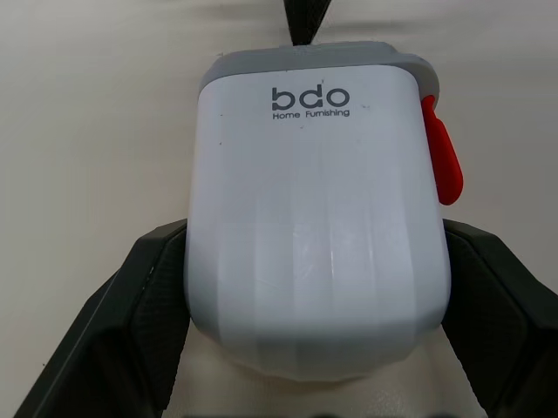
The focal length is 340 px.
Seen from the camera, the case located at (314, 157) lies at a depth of 78 mm.
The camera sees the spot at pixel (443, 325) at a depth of 82 mm.
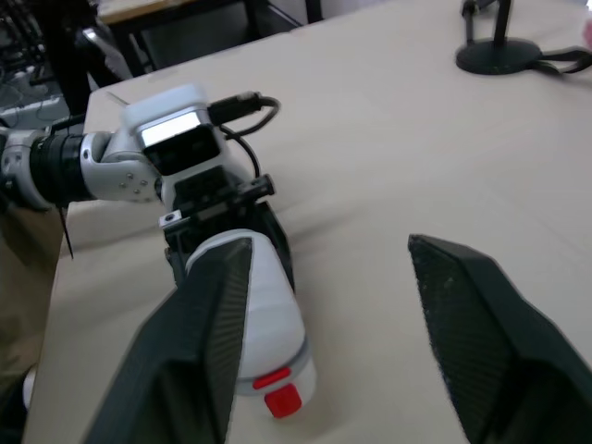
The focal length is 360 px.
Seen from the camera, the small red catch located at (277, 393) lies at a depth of 166 mm.
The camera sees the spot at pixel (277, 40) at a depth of 641 mm.
